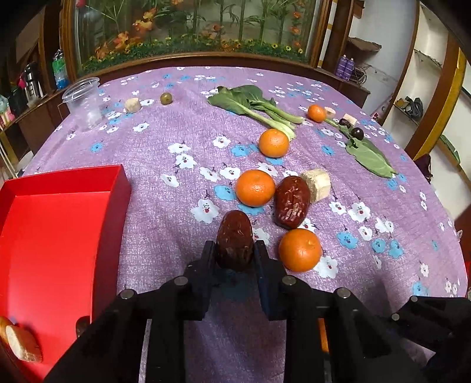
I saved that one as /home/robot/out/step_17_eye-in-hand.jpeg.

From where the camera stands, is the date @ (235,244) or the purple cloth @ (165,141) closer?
the date
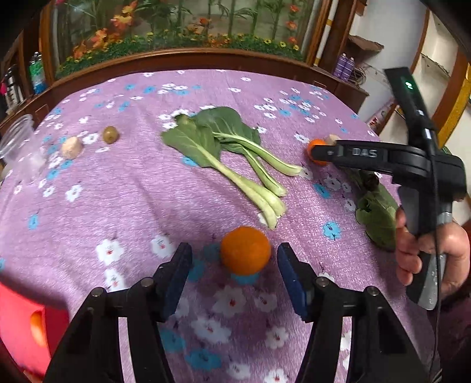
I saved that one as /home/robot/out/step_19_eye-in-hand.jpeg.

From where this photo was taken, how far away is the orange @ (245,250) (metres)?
0.114 m
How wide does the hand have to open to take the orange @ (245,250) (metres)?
0.036 m
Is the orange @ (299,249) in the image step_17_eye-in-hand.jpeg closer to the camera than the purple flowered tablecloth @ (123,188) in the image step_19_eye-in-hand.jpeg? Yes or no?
yes
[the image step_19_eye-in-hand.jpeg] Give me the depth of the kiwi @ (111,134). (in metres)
0.184 m
